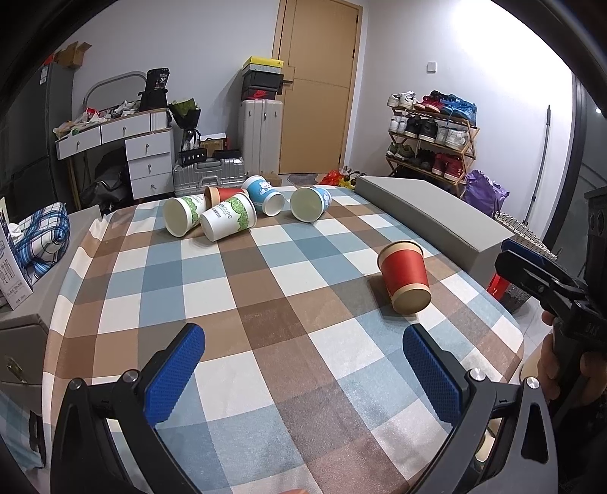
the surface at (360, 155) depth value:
2204 millimeters.
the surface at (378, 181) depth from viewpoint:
607 millimeters.
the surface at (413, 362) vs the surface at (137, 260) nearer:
The surface at (413, 362).
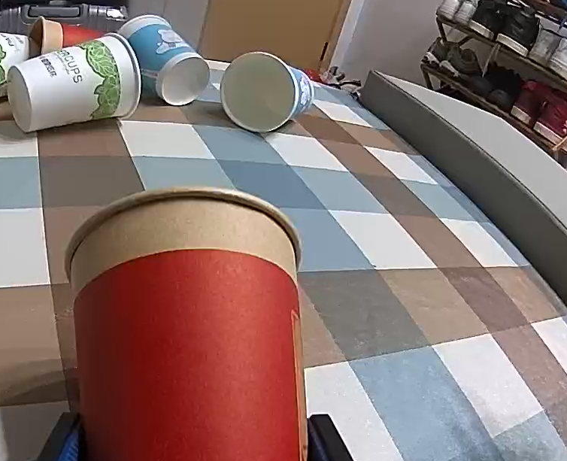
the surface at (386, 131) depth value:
547 millimeters.
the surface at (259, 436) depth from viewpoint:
86 millimeters.
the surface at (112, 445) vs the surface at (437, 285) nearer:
The surface at (112, 445).
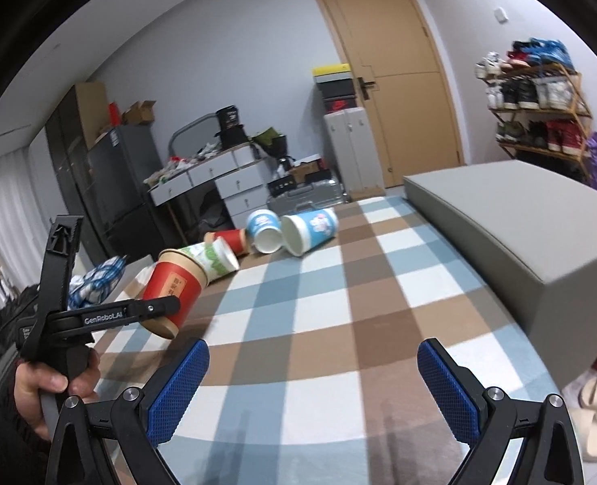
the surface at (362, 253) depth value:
356 millimeters.
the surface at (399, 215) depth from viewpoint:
439 millimeters.
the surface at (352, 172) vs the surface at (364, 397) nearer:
The surface at (364, 397).
